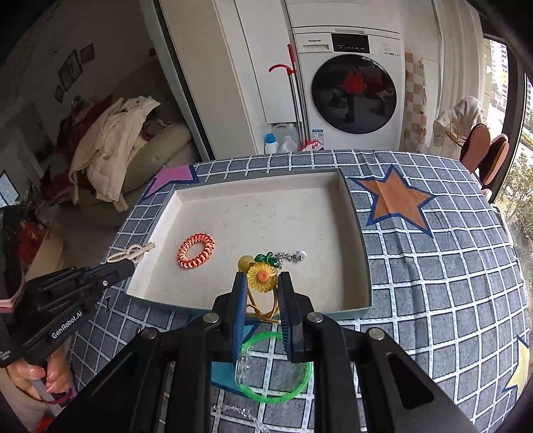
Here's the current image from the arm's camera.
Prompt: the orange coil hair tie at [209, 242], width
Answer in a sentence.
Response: Width-wise, the orange coil hair tie at [209, 242] comes in at 5.8 cm.

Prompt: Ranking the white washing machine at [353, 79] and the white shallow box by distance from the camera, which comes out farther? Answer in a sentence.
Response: Of the white washing machine at [353, 79] and the white shallow box, the camera is farther from the white washing machine.

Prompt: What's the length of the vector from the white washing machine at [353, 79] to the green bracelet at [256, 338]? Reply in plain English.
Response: Straight-line distance, the white washing machine at [353, 79] to the green bracelet at [256, 338]: 119.3 cm.

